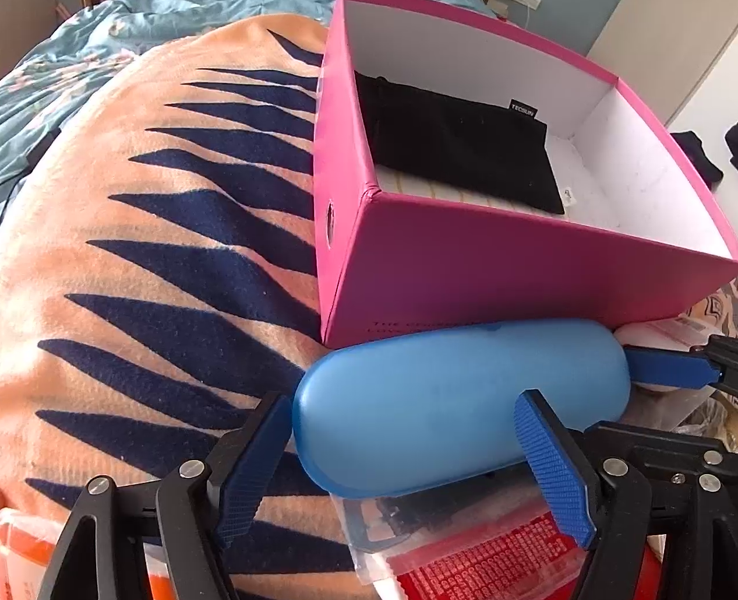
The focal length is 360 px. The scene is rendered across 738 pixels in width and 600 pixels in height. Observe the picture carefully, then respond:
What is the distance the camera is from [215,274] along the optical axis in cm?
17.7

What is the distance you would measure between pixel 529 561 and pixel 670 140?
1.107ft

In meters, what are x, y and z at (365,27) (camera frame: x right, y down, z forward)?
(-0.009, -0.214, 0.224)

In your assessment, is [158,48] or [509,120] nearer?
[509,120]

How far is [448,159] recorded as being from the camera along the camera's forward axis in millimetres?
221

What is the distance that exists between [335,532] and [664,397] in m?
0.211

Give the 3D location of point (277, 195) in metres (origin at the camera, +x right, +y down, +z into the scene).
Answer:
(-0.057, -0.064, 0.212)

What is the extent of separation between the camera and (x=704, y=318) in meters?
0.253

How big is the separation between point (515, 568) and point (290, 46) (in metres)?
0.477

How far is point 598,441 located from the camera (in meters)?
0.098

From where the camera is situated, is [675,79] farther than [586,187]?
Yes

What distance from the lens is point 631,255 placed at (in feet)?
0.382

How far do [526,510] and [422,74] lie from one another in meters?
0.320

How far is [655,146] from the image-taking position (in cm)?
22.8

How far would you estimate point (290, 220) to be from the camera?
20.4 cm

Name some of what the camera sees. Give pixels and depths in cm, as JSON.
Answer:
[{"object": "pink box", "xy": [491, 270], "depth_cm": 11.9}, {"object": "blue case", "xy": [462, 404], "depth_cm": 11.4}, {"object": "striped blanket", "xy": [141, 270], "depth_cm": 17.0}]

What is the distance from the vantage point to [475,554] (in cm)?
10.2

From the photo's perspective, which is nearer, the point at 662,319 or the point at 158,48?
the point at 662,319
